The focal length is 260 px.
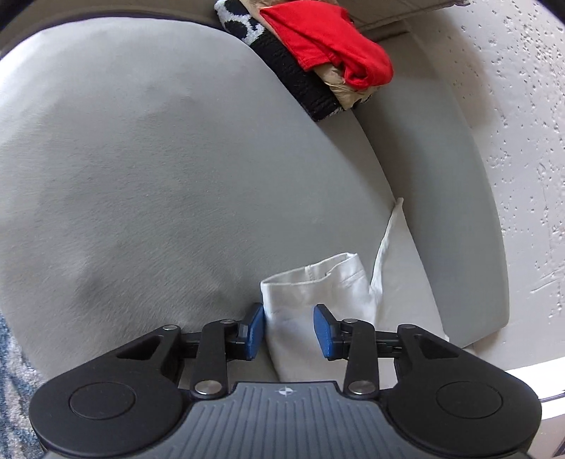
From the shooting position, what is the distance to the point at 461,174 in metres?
0.515

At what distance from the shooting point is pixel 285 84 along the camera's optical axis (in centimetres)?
30.3

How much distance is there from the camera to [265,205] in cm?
19.8

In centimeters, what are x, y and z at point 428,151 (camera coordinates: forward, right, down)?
(51.6, 32.5, -22.2)

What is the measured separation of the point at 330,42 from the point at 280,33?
0.072 metres

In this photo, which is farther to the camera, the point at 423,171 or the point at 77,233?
the point at 423,171

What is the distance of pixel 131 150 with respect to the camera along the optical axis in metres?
0.118

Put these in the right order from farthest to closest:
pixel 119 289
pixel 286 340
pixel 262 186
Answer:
pixel 262 186, pixel 286 340, pixel 119 289

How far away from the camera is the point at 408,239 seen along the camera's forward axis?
50.7 cm

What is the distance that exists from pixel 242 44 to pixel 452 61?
1.992ft

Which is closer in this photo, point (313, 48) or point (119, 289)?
point (119, 289)

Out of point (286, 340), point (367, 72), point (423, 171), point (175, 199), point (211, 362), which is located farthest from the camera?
point (423, 171)

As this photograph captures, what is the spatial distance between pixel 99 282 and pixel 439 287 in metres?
0.705

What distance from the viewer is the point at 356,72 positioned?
0.908 ft

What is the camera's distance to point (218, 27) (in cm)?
26.6

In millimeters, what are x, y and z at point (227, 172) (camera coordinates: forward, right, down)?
(175, -42, -53)

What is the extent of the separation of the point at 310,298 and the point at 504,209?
745mm

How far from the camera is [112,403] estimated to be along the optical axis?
0.045m

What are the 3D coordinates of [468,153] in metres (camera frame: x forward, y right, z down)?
(0.497, 0.439, -0.228)

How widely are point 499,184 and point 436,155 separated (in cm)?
26.7

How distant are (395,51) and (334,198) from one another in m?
0.488

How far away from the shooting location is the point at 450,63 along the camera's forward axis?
48.1 cm

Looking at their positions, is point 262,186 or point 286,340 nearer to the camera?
point 286,340
